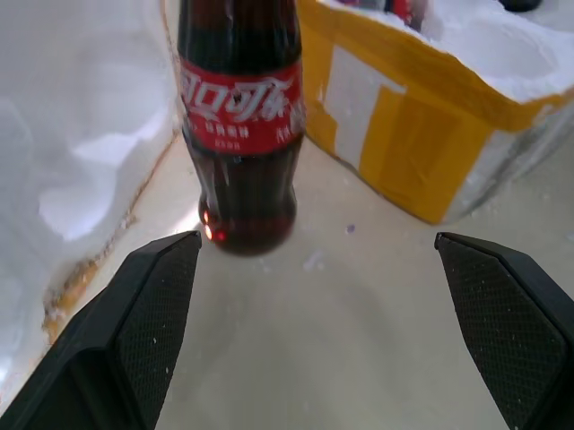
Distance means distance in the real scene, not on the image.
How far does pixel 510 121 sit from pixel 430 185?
0.06m

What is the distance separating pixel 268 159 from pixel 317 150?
0.13 m

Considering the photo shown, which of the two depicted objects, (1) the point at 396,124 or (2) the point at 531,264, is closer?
(2) the point at 531,264

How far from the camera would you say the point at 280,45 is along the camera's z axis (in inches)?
5.06

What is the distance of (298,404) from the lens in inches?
6.21

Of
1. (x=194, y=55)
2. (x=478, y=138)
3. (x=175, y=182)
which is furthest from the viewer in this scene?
(x=175, y=182)

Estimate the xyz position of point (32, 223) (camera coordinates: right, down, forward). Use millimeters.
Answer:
(-116, 3, 162)

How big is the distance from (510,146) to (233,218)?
0.14m

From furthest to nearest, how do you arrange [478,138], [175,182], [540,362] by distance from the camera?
[175,182] → [478,138] → [540,362]

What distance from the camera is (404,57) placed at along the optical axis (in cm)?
17.4

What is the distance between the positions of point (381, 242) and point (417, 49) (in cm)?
11.0

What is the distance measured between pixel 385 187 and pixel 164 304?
0.626 ft

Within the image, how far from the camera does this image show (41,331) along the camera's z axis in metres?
0.17

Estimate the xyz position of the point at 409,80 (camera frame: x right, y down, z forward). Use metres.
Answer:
(0.062, -0.069, 0.178)

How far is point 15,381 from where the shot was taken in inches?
6.23

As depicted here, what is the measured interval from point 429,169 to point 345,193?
0.208 feet

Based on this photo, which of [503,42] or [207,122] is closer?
[207,122]

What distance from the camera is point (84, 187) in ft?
0.64

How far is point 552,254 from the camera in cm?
21.9

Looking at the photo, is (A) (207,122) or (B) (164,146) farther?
(B) (164,146)

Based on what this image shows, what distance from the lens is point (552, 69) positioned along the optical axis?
7.18 inches

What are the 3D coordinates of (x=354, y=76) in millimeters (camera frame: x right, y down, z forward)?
(40, -82, 204)

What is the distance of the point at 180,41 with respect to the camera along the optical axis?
0.435ft
